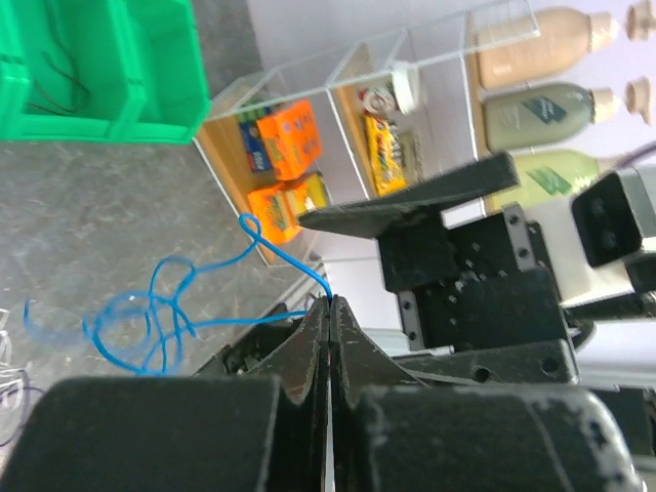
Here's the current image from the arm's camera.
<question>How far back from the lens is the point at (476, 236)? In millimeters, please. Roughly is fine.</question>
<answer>248</answer>
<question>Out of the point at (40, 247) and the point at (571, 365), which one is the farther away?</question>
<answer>point at (40, 247)</answer>
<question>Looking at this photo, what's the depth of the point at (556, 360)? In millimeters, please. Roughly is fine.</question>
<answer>191</answer>
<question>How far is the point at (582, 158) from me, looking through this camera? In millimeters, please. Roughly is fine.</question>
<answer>554</answer>
